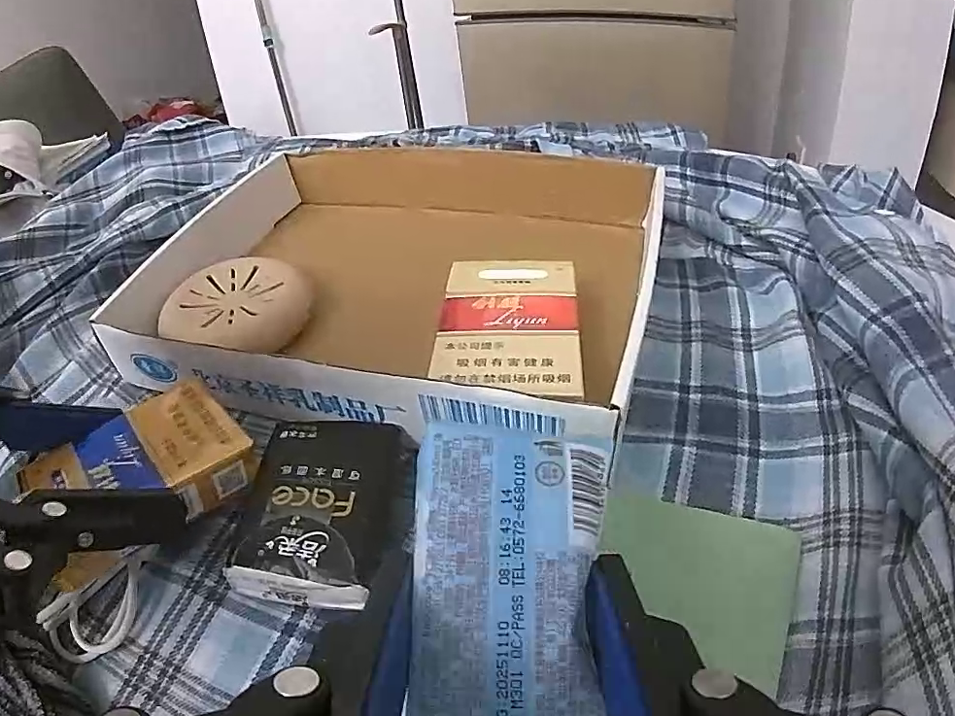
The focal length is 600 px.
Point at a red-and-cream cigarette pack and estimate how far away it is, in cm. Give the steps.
Pixel: (509, 334)
Edges: (440, 315), (579, 332)
Span in pixels = sqrt((579 - 440)^2 + (332 - 315)^2) = 140 px
True span: about 5.6 cm
Distance = focal length * true span / span in pixels = 600 * 5.6 / 140 = 24.0 cm
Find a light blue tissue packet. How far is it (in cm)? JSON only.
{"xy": [507, 604], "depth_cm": 10.5}
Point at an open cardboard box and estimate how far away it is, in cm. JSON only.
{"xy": [361, 381], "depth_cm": 19.6}
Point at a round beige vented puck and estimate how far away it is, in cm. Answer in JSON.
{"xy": [237, 305], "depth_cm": 26.8}
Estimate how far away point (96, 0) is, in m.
1.894
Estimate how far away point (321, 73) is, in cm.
150.5
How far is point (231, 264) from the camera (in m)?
0.289
